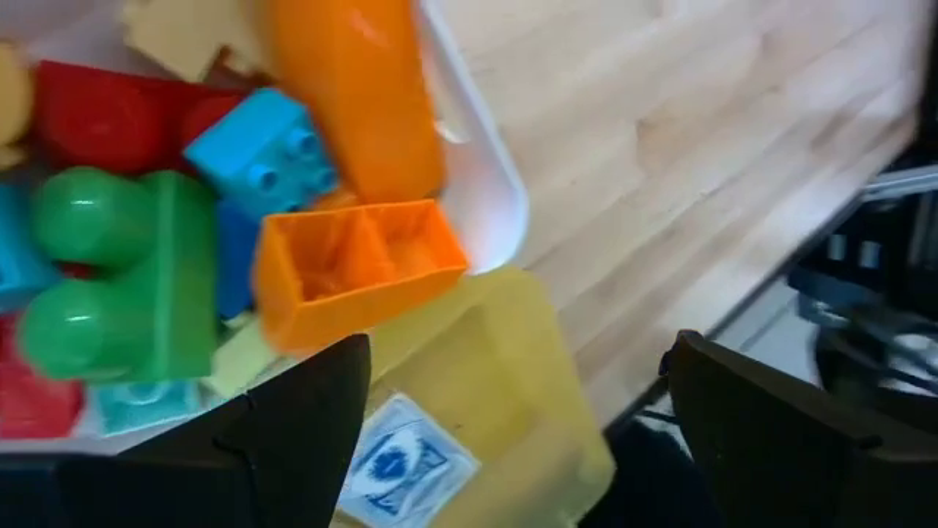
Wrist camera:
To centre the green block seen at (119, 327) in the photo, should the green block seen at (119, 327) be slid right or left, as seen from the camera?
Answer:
right
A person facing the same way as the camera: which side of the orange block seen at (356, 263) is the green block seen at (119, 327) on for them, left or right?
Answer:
left
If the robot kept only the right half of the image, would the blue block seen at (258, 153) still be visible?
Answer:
no
